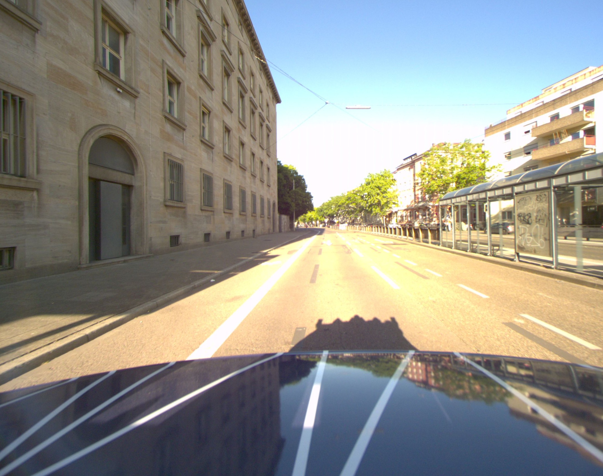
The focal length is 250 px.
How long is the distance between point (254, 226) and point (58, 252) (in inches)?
727

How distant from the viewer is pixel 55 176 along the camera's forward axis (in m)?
7.62

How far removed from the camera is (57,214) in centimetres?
770

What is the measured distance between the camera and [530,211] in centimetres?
690

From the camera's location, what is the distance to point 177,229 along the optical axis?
520 inches

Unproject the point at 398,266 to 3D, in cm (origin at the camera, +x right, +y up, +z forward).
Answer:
(356, -105, 903)

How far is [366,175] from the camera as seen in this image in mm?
61538

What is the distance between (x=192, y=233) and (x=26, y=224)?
25.1 feet

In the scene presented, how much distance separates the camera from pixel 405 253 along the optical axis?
481 inches

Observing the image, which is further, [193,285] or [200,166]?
[200,166]

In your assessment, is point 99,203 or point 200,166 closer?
point 99,203

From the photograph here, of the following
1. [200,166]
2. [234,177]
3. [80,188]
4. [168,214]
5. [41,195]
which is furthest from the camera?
[234,177]

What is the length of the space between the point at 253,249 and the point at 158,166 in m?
6.69

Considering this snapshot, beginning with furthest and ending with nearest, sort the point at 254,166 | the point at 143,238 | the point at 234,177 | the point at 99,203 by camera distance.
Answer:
the point at 254,166, the point at 234,177, the point at 143,238, the point at 99,203

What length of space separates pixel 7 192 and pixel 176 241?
6.97 meters

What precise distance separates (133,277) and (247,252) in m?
6.65

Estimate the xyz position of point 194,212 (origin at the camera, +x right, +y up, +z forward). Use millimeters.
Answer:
(-5862, 1471, 14757)

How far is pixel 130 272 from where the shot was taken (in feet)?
29.1

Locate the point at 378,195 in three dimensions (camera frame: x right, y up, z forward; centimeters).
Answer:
(1833, 994, 5791)

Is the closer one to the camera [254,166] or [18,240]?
[18,240]

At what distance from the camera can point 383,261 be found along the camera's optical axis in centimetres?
1029

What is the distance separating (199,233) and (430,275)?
12664mm

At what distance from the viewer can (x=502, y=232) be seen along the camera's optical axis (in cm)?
821
